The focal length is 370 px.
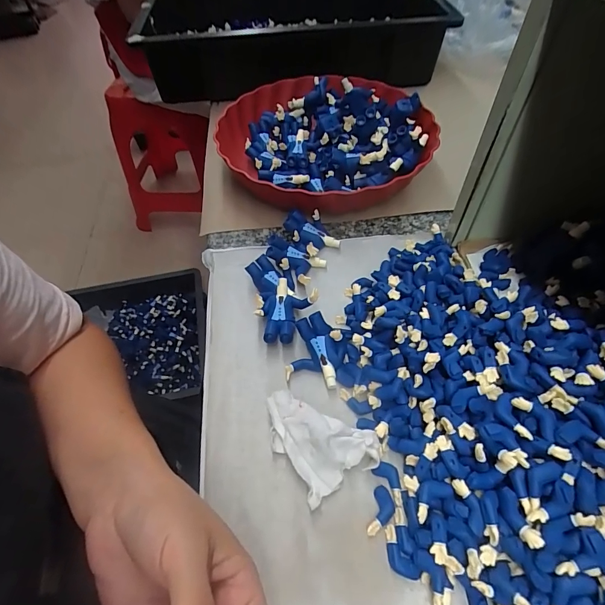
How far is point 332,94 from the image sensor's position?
448 millimetres

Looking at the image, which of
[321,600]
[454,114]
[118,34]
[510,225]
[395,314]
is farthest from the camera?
[118,34]

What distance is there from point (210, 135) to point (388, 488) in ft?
1.463

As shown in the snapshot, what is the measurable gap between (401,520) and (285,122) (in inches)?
16.52

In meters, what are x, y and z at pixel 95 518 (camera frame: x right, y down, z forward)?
(-0.105, 0.109, 0.191)

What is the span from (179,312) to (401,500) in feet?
3.179

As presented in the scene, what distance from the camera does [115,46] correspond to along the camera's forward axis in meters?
0.958

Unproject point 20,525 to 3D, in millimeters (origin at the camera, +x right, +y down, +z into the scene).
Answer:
(-143, 113, 190)

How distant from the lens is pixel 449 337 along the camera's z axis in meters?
0.268

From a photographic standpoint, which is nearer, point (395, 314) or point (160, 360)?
point (395, 314)

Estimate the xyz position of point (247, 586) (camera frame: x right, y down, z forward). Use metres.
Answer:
(-0.026, 0.135, 0.181)

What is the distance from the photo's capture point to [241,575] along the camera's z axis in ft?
0.600

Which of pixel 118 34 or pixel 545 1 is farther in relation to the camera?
pixel 118 34

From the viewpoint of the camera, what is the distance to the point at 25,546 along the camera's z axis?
0.188 meters

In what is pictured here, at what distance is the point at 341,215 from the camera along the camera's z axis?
0.397 metres

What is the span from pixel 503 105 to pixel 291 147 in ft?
0.725

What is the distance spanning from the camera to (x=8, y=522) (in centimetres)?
18.4

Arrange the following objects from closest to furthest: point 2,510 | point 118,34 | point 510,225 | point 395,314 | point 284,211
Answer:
point 2,510
point 395,314
point 510,225
point 284,211
point 118,34

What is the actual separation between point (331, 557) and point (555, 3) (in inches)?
13.25

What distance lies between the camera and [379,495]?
0.790 ft

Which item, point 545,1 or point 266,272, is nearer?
point 545,1

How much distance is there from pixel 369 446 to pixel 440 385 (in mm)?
63

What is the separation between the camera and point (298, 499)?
244 millimetres
